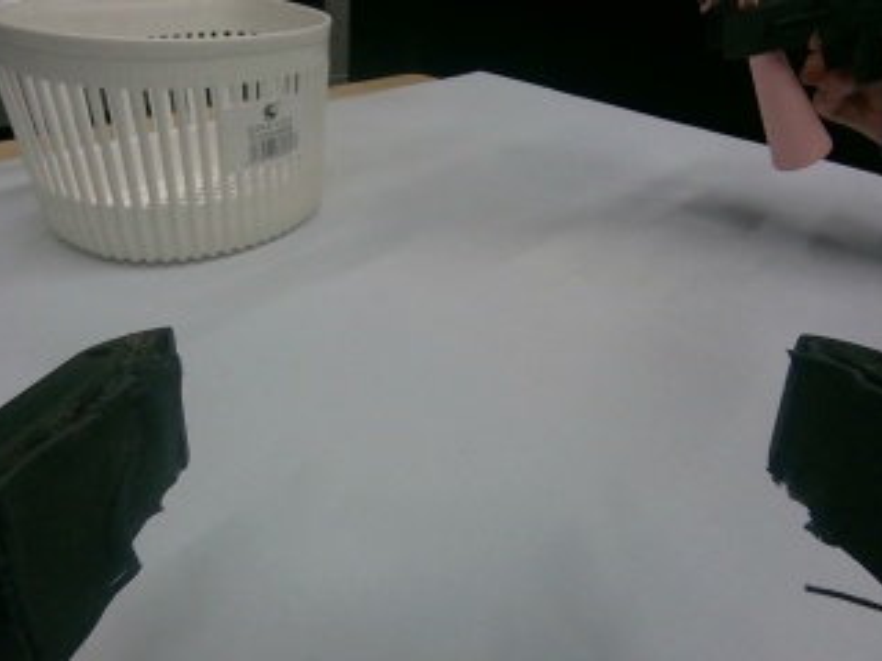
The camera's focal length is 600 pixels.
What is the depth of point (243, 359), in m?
0.24
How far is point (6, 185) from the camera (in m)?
0.35
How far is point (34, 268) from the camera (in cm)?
27.8
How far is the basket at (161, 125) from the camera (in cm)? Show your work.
Physical size: about 13.8 cm
Opposite edges: (15, 132), (323, 132)
Size in pixels = 323 - 15 = 308 px
Depth = focal length * physical size / size in pixels = 600 * 13.8 / 308 = 26.9 cm
